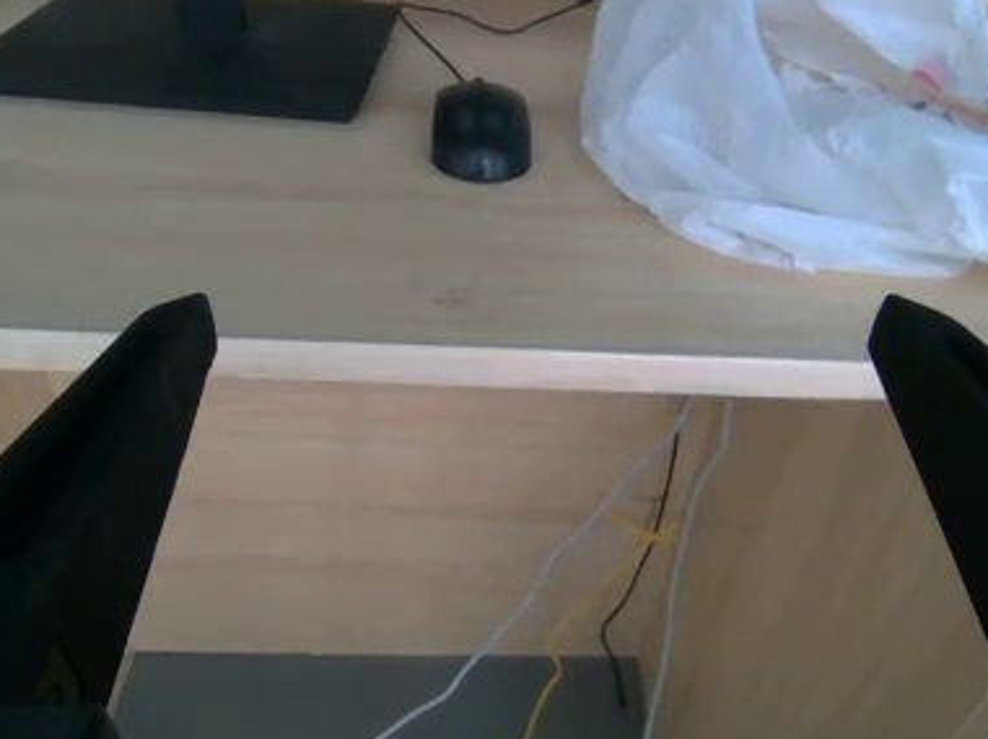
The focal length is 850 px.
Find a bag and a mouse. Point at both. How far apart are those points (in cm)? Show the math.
Bag: pixel (841, 120), depth ≈ 34.3 cm
Mouse: pixel (478, 128), depth ≈ 41.6 cm
Difference in the image plane ≈ 14.8 cm
Depth difference = 41.6 - 34.3 = 7.3 cm
Distance = √(difference in the image plane² + depth difference²) = √(14.8² + 7.3²) = 16.5 cm
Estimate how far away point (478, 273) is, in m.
0.347
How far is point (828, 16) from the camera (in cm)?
53.3
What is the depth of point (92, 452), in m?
0.094
